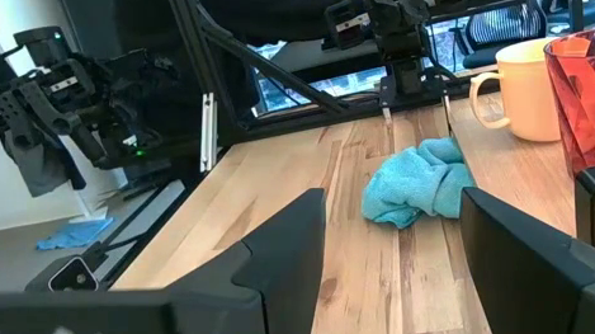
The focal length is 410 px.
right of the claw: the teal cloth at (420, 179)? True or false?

True.

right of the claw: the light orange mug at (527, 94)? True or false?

True.

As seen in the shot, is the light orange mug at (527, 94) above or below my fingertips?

Above.

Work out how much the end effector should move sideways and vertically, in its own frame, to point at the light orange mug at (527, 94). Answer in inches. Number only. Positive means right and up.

6.2, -2.1

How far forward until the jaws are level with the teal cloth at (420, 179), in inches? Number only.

11.2

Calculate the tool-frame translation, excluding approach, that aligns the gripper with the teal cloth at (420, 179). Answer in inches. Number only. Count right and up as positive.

2.0, -5.5

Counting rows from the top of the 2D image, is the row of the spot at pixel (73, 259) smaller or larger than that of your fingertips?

Larger.

